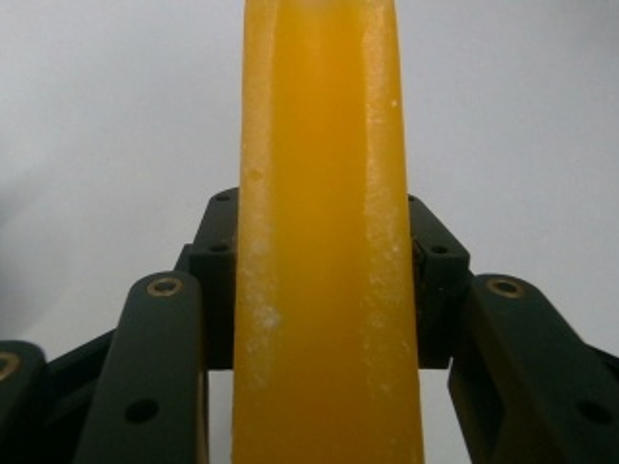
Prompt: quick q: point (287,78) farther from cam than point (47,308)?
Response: no

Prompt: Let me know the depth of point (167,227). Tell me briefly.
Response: That's 21.2 centimeters.

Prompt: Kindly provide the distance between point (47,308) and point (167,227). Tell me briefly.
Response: Roughly 6.7 centimeters.

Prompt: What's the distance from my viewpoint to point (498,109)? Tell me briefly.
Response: Looks like 26.8 centimeters.

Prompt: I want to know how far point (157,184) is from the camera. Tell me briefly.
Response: 21.7 centimeters, roughly.

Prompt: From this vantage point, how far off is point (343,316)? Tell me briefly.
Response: About 7.3 centimeters.

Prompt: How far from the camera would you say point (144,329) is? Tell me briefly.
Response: 6.5 centimeters.

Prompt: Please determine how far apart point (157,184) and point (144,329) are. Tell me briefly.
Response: Roughly 16.6 centimeters.

